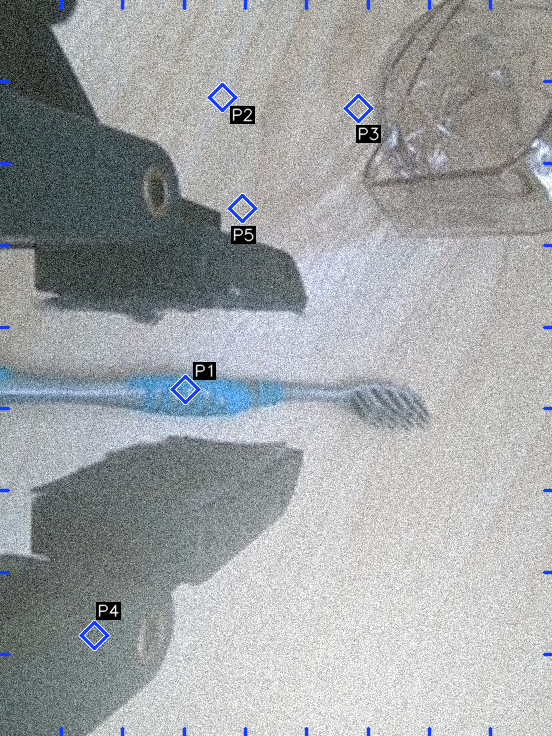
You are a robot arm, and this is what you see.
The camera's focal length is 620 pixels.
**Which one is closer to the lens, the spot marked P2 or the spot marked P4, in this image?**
spot marked P4

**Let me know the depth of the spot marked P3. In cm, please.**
20.7

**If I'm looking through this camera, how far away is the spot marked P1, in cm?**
17.9

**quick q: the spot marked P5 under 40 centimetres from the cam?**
Yes

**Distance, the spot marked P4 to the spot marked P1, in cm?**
11.6

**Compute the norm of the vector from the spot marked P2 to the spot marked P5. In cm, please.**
3.4

